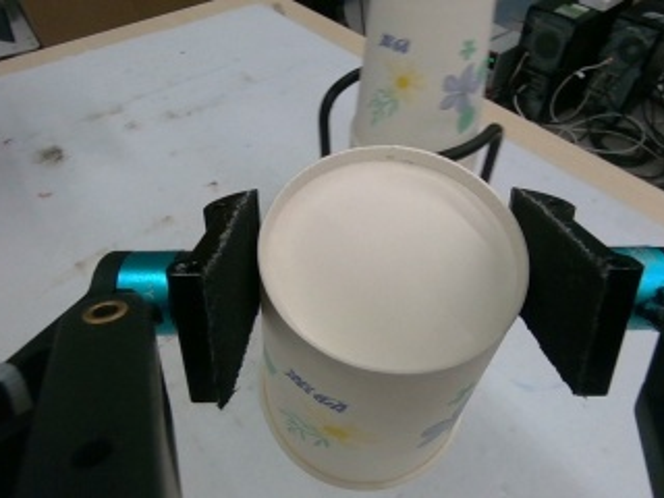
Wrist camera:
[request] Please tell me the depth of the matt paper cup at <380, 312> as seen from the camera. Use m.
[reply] 0.086
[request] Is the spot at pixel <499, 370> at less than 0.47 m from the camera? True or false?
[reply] True
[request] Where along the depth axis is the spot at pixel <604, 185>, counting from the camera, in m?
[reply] 0.383
